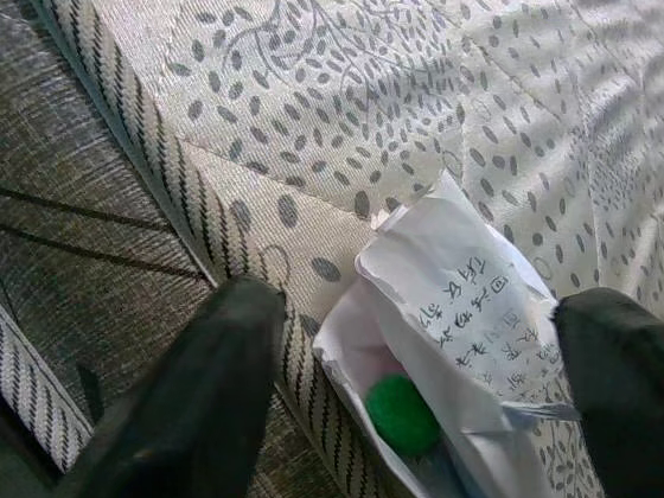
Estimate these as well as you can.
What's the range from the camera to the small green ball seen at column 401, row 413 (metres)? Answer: That's 0.102 metres.
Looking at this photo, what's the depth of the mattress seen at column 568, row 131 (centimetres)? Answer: The camera is 21.4 centimetres from the mattress seen at column 568, row 131.
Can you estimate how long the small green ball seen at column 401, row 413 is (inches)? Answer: Approximately 0.7 inches.
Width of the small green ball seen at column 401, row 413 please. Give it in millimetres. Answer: 12 millimetres
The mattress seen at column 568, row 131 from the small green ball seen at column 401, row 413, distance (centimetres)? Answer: About 16.7 centimetres, straight-line.
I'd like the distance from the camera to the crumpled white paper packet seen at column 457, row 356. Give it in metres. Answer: The camera is 0.103 metres from the crumpled white paper packet seen at column 457, row 356.
